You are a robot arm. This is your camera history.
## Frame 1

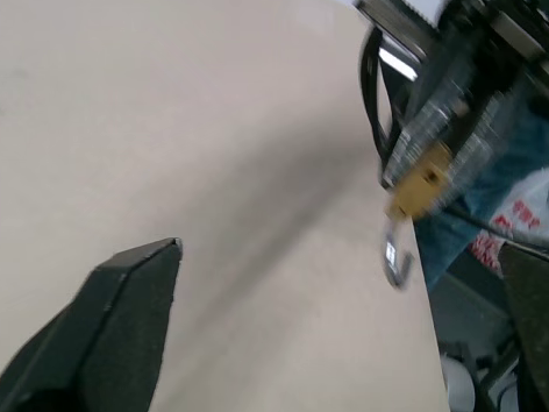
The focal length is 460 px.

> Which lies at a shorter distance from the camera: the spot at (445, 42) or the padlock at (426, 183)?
I'd say the padlock at (426, 183).
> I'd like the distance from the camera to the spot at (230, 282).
That's 26 centimetres.
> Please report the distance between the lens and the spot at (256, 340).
Approximately 24 centimetres.
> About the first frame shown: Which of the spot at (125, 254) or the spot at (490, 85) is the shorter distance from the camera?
The spot at (125, 254).
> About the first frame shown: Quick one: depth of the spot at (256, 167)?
It's 33 centimetres away.
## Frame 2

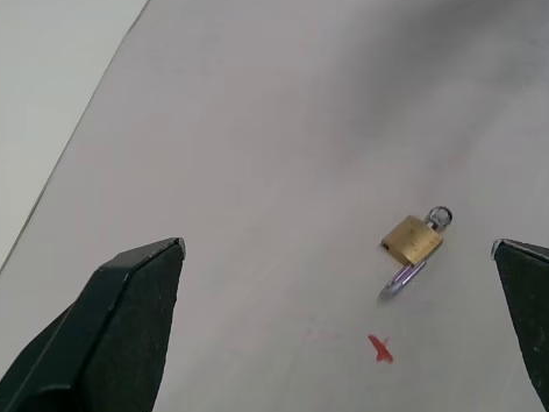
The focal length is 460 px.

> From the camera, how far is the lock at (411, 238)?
The lock at (411, 238) sits about 23 centimetres away.
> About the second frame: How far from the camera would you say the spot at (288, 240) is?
I'd say 25 centimetres.
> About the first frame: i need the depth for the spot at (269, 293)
Approximately 26 centimetres.
